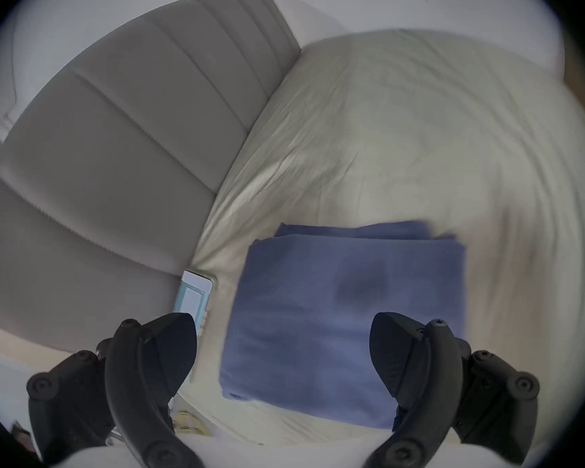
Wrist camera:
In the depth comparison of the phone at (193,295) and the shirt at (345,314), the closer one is the shirt.
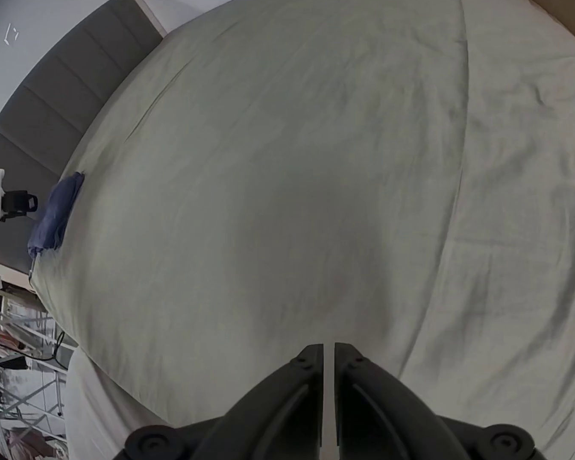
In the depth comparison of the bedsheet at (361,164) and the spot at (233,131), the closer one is the bedsheet at (361,164).
